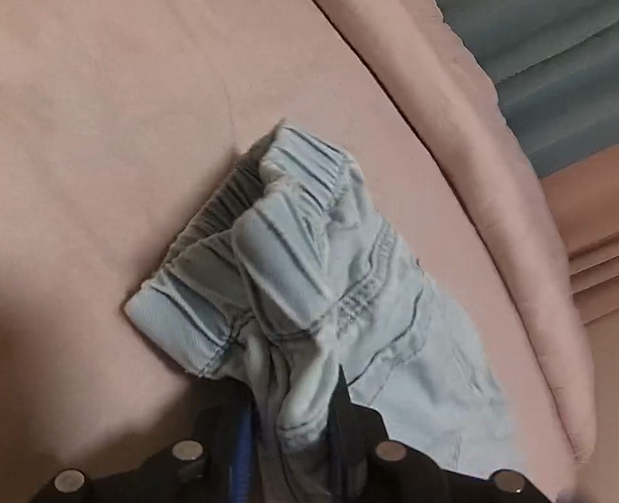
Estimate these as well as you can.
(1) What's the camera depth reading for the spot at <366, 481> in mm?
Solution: roughly 71 mm
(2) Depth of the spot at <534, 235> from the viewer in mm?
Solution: roughly 557 mm
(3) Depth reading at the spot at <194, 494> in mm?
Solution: roughly 64 mm
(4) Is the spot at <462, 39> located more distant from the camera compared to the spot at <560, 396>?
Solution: yep
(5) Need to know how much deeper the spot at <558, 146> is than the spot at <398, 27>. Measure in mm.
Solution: roughly 712 mm
